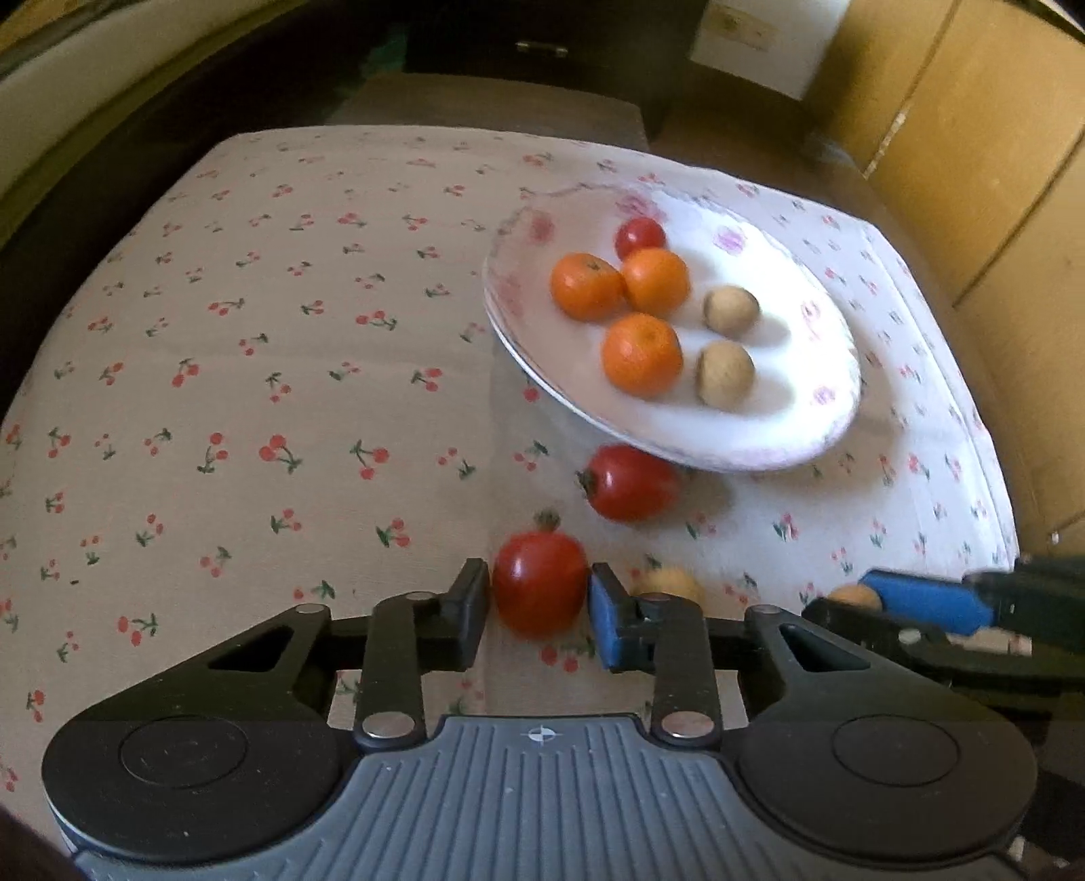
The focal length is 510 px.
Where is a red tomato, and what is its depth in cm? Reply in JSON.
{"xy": [627, 484], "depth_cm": 17.2}
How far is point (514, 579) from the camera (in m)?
0.141
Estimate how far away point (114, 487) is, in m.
0.154
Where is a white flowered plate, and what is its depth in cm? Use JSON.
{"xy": [800, 405], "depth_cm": 21.3}
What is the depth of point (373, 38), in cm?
58.5
